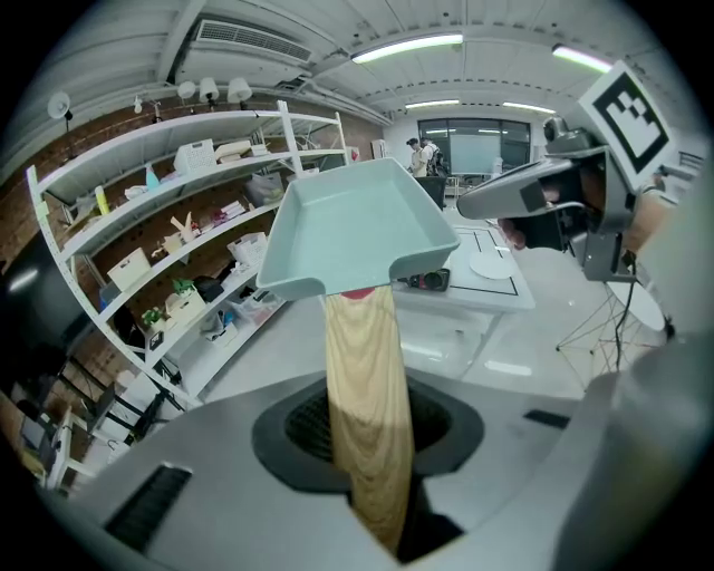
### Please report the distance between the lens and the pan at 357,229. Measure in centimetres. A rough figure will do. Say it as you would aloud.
Seventeen centimetres

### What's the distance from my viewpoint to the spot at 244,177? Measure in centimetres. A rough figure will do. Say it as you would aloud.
One hundred fifty-six centimetres

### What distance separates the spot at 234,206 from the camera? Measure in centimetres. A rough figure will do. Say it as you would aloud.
One hundred eleven centimetres

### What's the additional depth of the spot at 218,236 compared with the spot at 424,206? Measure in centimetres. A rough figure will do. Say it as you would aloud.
One hundred thirty-two centimetres

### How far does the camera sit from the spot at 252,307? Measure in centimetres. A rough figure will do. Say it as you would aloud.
One hundred thirty-two centimetres

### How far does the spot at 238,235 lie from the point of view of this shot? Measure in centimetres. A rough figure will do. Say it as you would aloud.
One hundred sixty-six centimetres

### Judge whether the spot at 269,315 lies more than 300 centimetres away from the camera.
No

